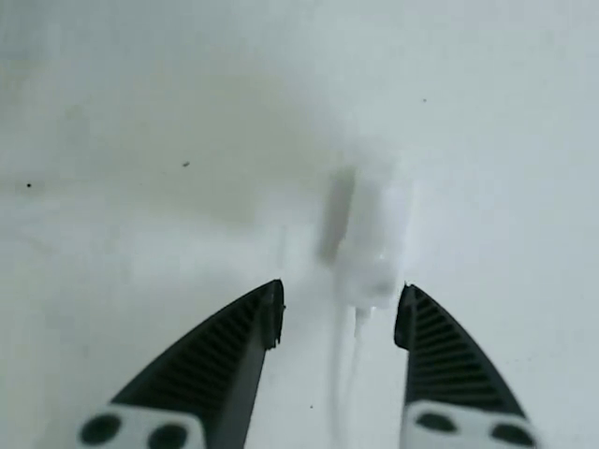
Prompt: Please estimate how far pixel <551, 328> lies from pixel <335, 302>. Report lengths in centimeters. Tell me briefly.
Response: Estimated: 9.7 cm.

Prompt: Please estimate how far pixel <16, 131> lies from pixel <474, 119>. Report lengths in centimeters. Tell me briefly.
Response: Estimated: 15.7 cm.

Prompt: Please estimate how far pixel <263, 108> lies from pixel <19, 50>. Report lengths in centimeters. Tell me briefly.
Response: Estimated: 7.9 cm.

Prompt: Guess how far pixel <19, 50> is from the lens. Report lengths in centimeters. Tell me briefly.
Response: Looks like 13.3 cm.

